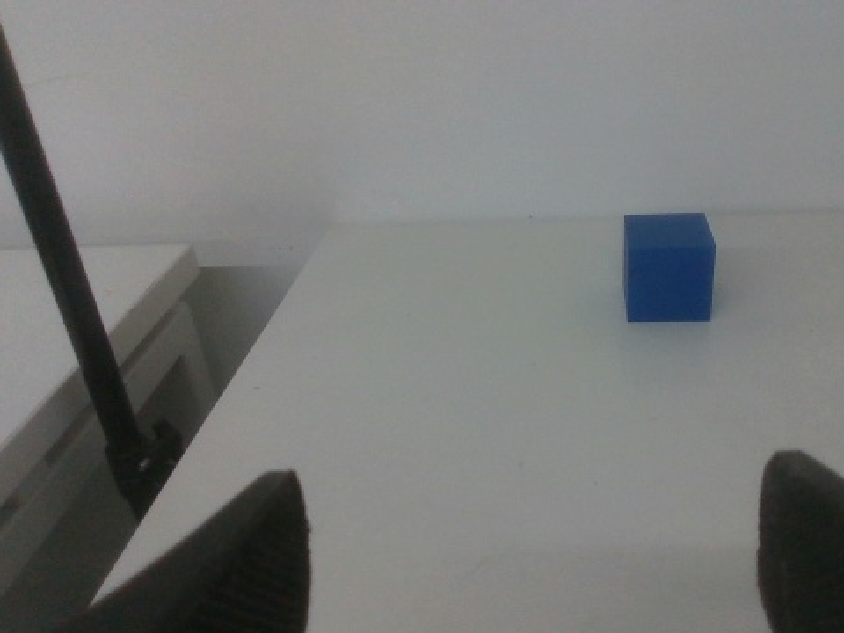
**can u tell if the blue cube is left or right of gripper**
right

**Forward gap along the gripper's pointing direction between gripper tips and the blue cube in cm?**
~34.3cm

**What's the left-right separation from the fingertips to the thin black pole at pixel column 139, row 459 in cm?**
left by 22.3cm

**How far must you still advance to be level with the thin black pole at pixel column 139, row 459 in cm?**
~30.8cm

